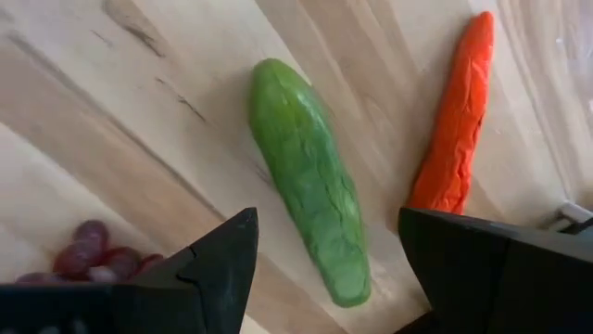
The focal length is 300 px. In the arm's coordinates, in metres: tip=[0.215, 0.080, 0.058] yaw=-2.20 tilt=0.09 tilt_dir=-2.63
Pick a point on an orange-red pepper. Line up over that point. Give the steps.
Orange-red pepper: pixel (455, 130)
Going straight down, the gripper lands at: (318, 176)
Gap right in the image ~ 0.077 m
Gap up in the image ~ 0.015 m
Image right, in the arm's axes = (cos(yaw), sin(yaw)) = (cos(-2.20), sin(-2.20)) = (-0.589, -0.808)
Image up, in the arm's axes = (-sin(yaw), cos(yaw)) = (0.808, -0.589)
Move = gap right * image right + gap up * image up = 0.077 * (-0.589, -0.808) + 0.015 * (0.808, -0.589) = (-0.033, -0.071) m
Target = tip + move = (0.215, 0.080) + (-0.033, -0.071) = (0.182, 0.009) m
Distance to move = sqrt((-0.033)**2 + (-0.071)**2) = 0.078 m
Lined up before moving (within 0.02 m)? 0.078 >= 0.02, so no
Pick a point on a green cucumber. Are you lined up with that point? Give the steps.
Green cucumber: pixel (306, 189)
Going straight down, the gripper lands at: (318, 176)
Gap right in the image ~ -0.006 m
Gap up in the image ~ -0.007 m
Image right, in the arm's axes = (cos(yaw), sin(yaw)) = (cos(-2.20), sin(-2.20)) = (-0.589, -0.808)
Image up, in the arm's axes = (-sin(yaw), cos(yaw)) = (0.808, -0.589)
Move = gap right * image right + gap up * image up = -0.006 * (-0.589, -0.808) + (-0.007) * (0.808, -0.589) = (-0.002, 0.009) m
Target = tip + move = (0.215, 0.080) + (-0.002, 0.009) = (0.213, 0.089) m
Distance to move = sqrt((-0.002)**2 + 0.009**2) = 0.009 m
Lined up (within 0.02 m)? 0.009 < 0.02, so yes
